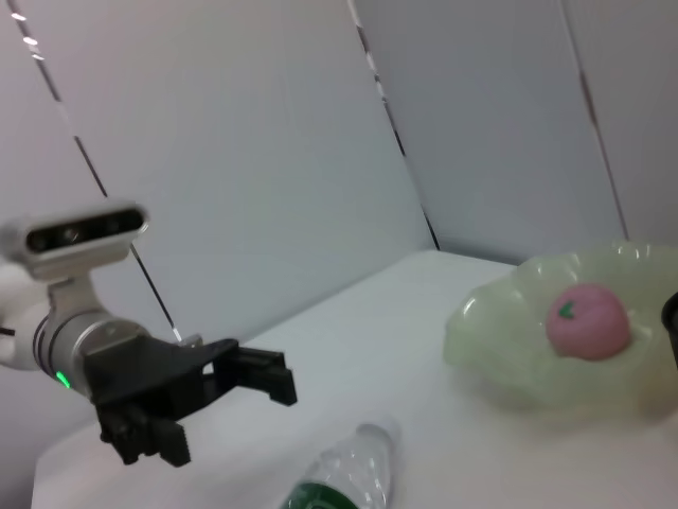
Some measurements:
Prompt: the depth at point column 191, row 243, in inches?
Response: ~34.1 inches

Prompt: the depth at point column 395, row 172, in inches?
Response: ~37.5 inches

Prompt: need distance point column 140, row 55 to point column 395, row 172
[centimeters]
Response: ~38.2 centimeters

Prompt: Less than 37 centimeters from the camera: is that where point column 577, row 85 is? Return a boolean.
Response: false

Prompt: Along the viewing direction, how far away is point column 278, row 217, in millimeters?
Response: ~903 millimeters

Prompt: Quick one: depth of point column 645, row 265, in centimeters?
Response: ~55.8 centimeters

